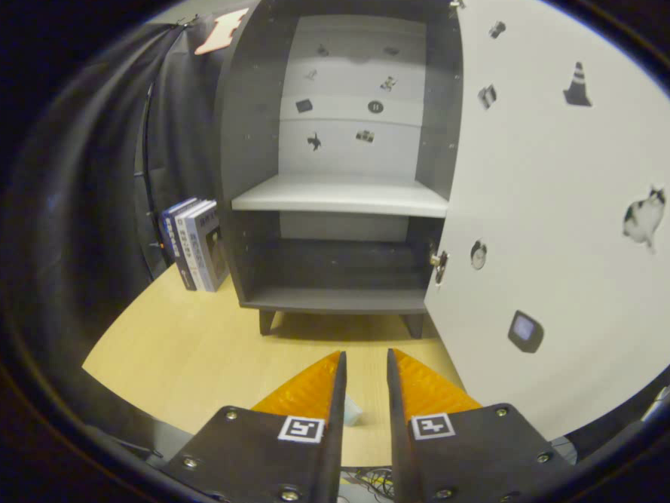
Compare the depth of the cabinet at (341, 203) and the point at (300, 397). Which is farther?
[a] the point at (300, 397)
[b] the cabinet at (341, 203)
[b]
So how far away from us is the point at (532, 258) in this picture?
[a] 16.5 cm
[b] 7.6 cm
[a]
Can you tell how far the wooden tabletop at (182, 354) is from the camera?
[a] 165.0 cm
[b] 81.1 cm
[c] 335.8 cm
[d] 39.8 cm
[d]
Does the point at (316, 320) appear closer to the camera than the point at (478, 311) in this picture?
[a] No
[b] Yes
[a]
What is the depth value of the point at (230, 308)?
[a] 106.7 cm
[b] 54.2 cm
[b]
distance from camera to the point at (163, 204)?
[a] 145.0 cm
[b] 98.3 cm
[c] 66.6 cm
[c]
